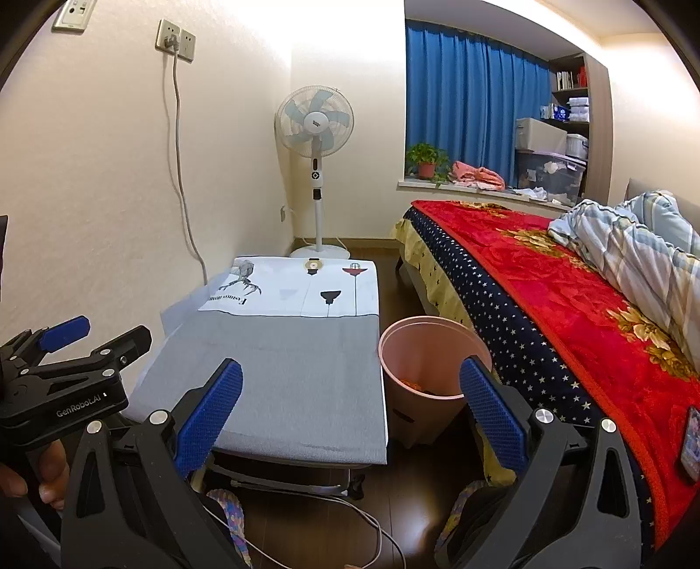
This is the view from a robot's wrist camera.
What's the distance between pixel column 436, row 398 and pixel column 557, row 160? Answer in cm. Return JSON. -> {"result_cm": 240.3}
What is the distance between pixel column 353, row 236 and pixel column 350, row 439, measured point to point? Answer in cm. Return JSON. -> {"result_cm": 169.3}
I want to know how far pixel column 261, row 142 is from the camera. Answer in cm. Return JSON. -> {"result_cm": 107.7}
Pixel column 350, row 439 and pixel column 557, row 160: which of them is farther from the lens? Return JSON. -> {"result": "pixel column 557, row 160"}
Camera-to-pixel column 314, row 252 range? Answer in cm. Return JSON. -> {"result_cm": 173.9}
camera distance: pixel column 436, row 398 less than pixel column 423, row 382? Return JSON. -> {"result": true}
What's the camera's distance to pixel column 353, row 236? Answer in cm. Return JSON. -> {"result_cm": 192.9}
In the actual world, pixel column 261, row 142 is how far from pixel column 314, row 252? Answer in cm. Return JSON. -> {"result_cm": 81.8}
